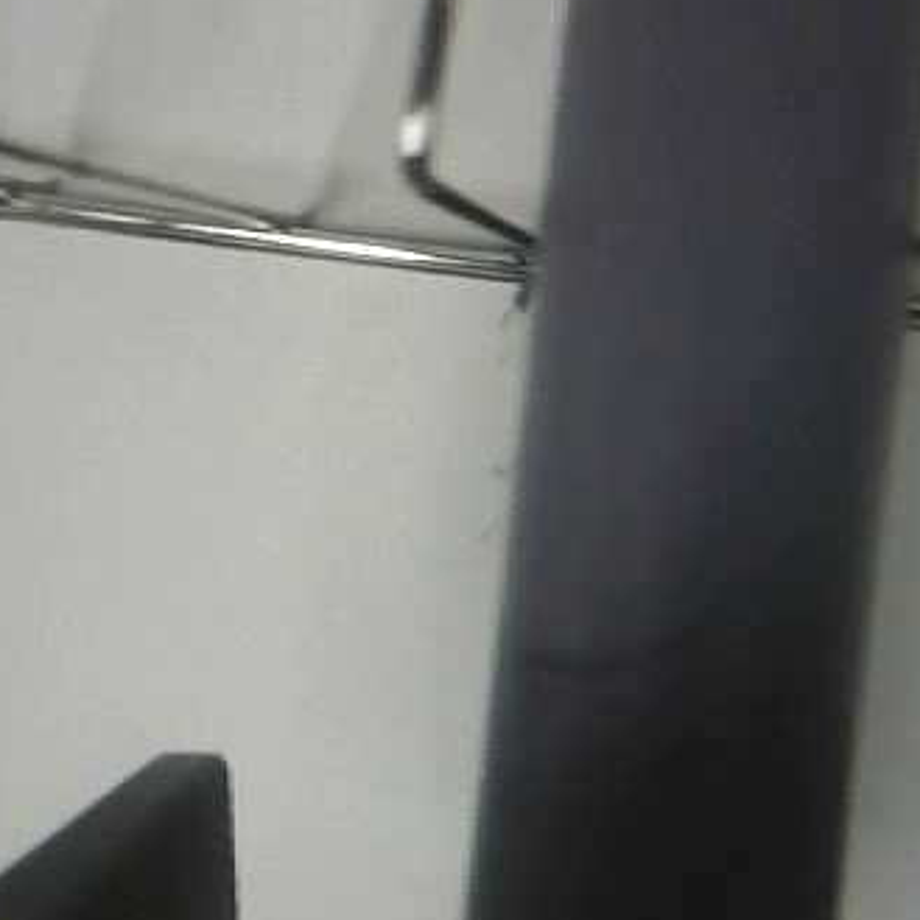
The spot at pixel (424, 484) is 0 cm above the table.
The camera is 20 cm above the table.
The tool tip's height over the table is 9 cm.
